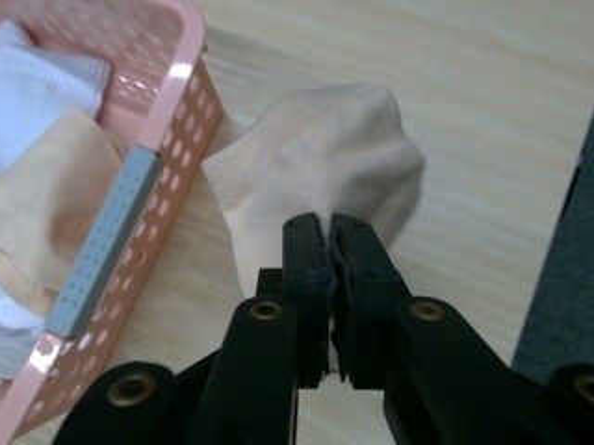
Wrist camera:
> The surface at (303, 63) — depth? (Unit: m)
0.252 meters
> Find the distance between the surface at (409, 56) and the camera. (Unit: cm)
24.8 centimeters
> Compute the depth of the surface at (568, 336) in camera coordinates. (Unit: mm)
849 millimeters
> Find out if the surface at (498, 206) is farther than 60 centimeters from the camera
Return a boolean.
False
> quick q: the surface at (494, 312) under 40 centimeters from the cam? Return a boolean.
True
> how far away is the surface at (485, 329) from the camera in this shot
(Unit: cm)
21.8 centimeters
